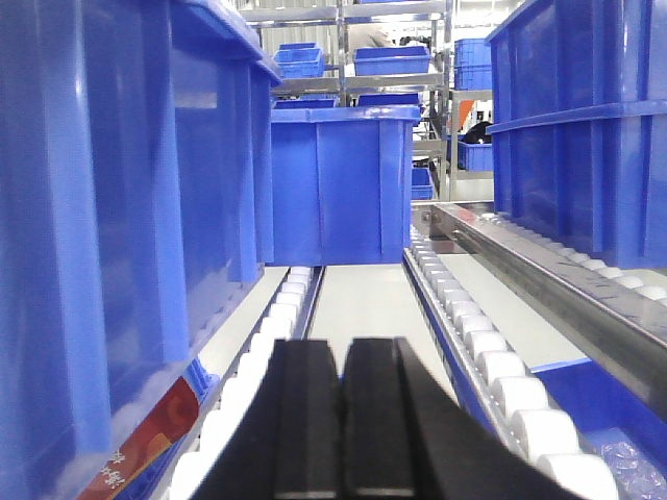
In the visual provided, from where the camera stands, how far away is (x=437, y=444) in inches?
2.93

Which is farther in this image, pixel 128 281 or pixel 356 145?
pixel 356 145

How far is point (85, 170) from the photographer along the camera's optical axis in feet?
0.527

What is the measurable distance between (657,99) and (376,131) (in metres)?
0.283

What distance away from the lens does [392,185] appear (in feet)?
1.882

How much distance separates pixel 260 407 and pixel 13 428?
0.109 metres

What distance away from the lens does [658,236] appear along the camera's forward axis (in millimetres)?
556

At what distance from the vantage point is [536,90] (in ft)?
2.422

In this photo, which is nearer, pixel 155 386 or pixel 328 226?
pixel 155 386

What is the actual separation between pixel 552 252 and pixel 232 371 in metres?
0.430

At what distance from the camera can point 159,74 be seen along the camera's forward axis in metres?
0.227

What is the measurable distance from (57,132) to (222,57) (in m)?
0.199

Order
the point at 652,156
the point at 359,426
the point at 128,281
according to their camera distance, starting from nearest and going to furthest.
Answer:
the point at 359,426 < the point at 128,281 < the point at 652,156

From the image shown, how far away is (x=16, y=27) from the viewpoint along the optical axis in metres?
0.145

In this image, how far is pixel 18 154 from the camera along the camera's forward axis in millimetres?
154

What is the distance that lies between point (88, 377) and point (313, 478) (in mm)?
135

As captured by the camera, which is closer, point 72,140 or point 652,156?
point 72,140

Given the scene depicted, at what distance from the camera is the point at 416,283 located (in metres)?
0.532

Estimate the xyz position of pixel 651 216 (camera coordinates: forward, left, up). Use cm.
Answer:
(54.7, -33.5, 1.9)

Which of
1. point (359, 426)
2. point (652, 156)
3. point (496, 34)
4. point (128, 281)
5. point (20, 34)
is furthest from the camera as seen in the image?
point (496, 34)

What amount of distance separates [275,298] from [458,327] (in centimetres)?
16.7

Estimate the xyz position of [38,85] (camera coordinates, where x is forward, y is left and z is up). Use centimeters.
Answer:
(15.3, 8.8, 4.4)

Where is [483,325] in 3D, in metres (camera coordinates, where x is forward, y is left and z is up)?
(0.405, -0.117, -0.072)
